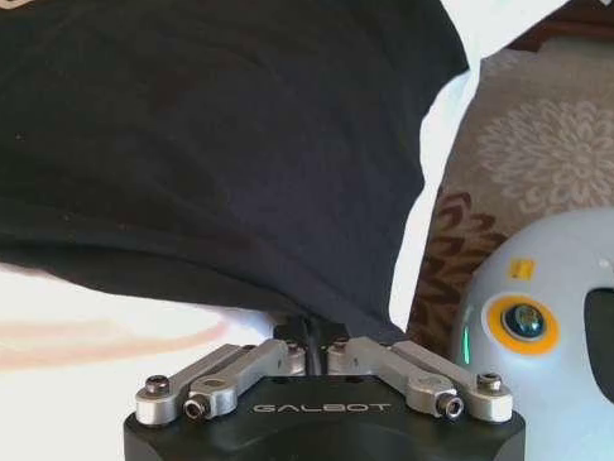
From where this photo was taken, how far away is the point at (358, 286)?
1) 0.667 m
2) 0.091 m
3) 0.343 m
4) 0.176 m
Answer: 3
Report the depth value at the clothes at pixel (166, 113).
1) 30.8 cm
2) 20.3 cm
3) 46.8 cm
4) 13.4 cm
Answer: 1
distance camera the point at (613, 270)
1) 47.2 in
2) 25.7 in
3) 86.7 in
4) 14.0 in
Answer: 2
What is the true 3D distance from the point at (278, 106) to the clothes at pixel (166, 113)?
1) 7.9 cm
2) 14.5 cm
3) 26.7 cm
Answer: 1
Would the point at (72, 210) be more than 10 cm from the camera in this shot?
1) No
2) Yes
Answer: 2
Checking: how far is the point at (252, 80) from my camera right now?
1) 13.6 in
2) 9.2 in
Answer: 1
